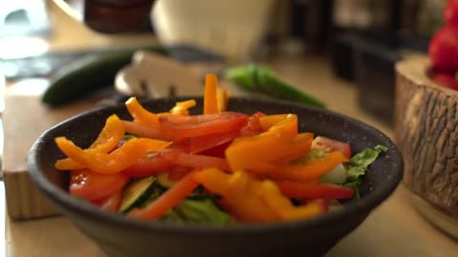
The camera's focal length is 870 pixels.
check: width of the sliced orange bell pepper @ (253, 197) < 0.012 metres? Answer yes or no.

no

How broad is the whole cucumber? Tell me briefly.

roughly 0.033 metres

Which sits further from the lens, the whole cucumber or the sliced orange bell pepper @ (253, 197)? Tell me briefly.

Looks like the whole cucumber.

Can u tell how long the bowl rim is
Tell me briefly.

Probably 0.196 metres.

Estimate the true distance between the sliced orange bell pepper @ (253, 197) and the green chili pepper @ (268, 84). Tell me briefly.

About 0.287 metres, straight-line.

distance from camera to the tomato slice @ (202, 124)? Tell me briefly.

It's 0.551 metres away.

